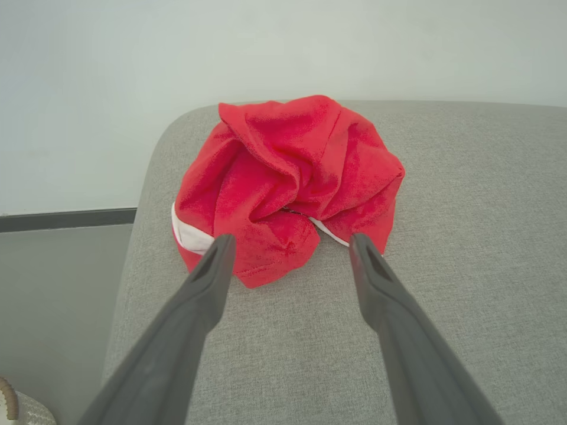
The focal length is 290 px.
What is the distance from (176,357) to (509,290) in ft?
0.723

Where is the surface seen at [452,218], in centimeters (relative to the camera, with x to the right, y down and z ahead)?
(13.4, 0.4, 22.1)

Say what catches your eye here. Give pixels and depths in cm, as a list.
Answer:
- large grey fabric seat (516, 236): 21.0 cm

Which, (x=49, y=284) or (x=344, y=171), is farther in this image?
(x=49, y=284)

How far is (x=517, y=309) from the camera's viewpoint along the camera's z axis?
178 mm

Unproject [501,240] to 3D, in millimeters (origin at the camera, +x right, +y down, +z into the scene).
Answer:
(168, 21, 208)

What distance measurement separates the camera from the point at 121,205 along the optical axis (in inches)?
25.61

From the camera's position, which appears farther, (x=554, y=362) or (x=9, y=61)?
(x=9, y=61)

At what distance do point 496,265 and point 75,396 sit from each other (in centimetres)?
60.0

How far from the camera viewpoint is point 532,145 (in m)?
0.280

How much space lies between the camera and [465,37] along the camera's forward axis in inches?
15.69

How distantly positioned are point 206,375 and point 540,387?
204 millimetres

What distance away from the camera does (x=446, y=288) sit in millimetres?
188

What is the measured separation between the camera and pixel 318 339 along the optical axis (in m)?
0.174

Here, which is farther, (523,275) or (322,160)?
(523,275)

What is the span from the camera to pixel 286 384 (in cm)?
16.2

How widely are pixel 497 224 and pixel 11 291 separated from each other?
2.497ft

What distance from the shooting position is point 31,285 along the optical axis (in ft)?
1.800
